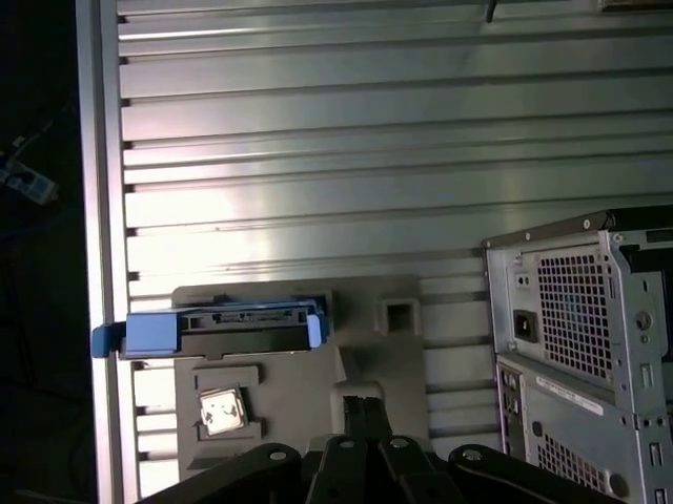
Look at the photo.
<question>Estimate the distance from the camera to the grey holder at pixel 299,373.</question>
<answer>36.2 centimeters.</answer>
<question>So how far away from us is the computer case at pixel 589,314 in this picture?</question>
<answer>25.2 centimeters.</answer>
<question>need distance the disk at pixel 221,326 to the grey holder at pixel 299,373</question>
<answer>16.3 centimeters.</answer>
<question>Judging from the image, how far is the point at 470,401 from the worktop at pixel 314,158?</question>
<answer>26.1 centimeters.</answer>
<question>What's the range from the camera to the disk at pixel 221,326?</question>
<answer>21.6 centimeters.</answer>
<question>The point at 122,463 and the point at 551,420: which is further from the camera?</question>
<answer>The point at 122,463.</answer>
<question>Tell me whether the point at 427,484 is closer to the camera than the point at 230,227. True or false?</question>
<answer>True.</answer>
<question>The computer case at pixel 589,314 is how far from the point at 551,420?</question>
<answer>8.0 centimeters.</answer>
